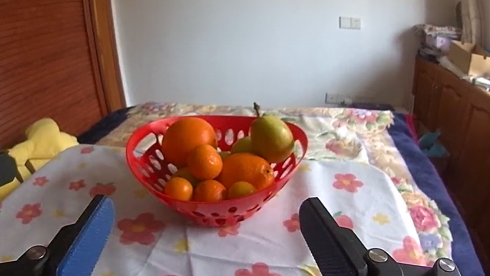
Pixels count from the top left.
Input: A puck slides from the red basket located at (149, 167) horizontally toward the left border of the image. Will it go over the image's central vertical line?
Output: no
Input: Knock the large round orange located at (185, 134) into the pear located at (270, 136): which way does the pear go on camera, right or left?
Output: right
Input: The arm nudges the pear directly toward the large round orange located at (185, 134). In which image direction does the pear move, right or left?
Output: left
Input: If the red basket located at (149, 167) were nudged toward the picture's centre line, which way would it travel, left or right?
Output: right
